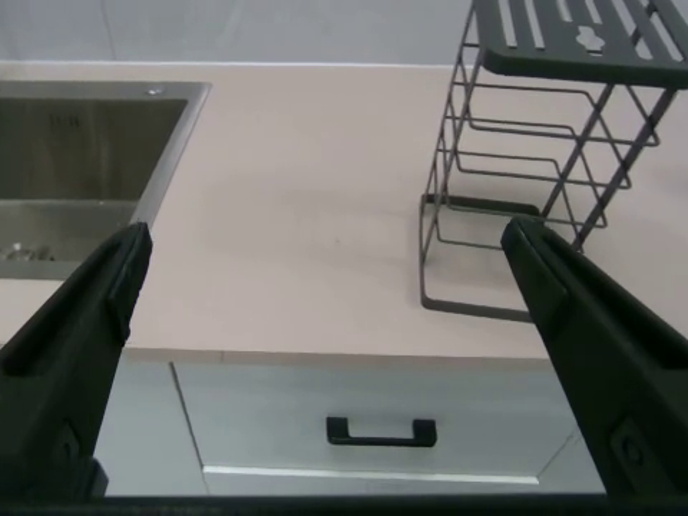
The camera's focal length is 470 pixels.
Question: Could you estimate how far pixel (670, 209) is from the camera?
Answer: The camera is 50.1 centimetres from pixel (670, 209).

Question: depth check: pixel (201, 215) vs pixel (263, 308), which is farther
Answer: Pixel (201, 215) is further.

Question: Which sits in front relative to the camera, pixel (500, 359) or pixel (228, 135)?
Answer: Looks like pixel (500, 359).

